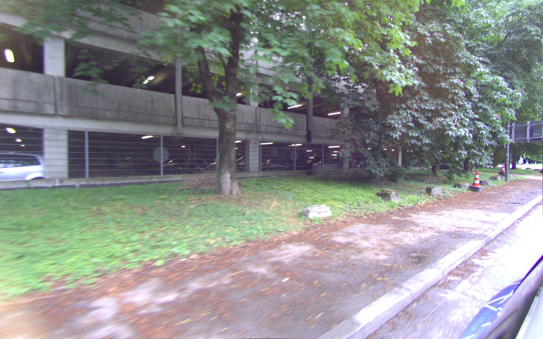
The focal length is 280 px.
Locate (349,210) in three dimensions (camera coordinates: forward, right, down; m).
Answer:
(7.23, 2.11, 1.10)

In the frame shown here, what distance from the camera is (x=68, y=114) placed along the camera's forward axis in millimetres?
9064

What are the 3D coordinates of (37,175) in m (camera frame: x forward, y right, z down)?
(9.35, -7.66, 0.28)

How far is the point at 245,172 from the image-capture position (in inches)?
532

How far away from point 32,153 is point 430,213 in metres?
12.2

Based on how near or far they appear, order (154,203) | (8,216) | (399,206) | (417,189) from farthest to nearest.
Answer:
(417,189) > (399,206) > (154,203) > (8,216)

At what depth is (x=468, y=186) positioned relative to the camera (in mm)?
13435

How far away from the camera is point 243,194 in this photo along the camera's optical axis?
7.85 meters

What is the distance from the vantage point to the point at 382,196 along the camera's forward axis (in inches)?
354

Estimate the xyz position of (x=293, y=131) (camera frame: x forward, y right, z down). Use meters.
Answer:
(15.60, 1.42, -1.87)

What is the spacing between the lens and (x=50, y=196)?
6.64 metres

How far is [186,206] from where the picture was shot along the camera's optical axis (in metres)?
6.47

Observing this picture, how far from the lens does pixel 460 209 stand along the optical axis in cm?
819

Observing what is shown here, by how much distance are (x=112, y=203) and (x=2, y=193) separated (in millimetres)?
3336

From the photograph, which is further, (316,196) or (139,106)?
(139,106)

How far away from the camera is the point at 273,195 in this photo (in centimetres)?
820

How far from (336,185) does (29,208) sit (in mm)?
8805

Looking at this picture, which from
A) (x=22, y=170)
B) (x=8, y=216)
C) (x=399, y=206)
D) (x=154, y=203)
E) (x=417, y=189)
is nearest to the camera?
(x=8, y=216)

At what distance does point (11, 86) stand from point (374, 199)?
1132cm

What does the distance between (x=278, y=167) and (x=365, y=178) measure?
4.52 m

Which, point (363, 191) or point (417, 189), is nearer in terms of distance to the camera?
point (363, 191)

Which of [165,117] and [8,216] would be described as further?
[165,117]

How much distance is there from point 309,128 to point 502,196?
9.32m
